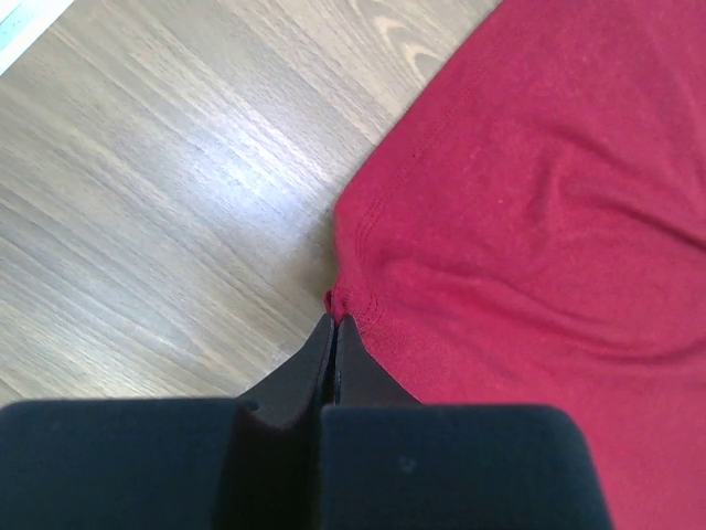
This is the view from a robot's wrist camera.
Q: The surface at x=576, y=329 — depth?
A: Somewhere near 291 millimeters.
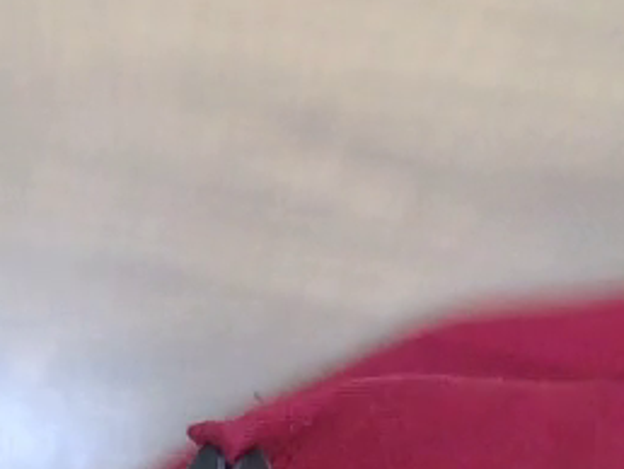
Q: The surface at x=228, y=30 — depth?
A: Somewhere near 287 millimeters.
